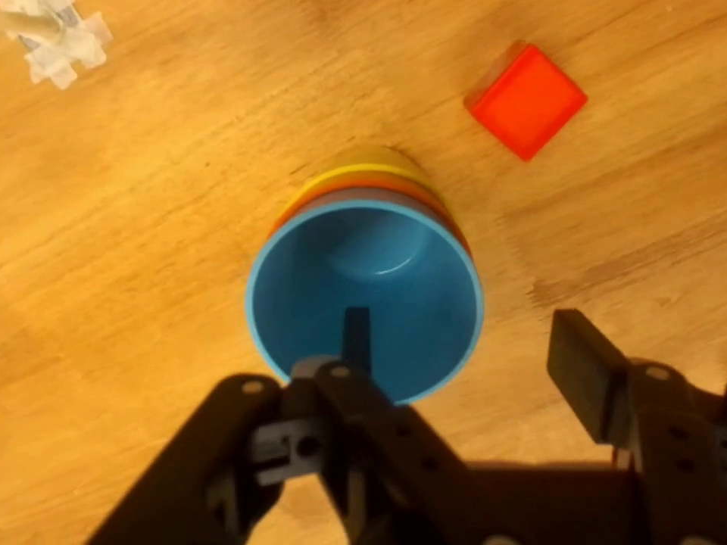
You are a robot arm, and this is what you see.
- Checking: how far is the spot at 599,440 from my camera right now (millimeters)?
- Around 138 millimeters
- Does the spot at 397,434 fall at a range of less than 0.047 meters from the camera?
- No
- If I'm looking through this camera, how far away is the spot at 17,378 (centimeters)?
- Around 35 centimeters
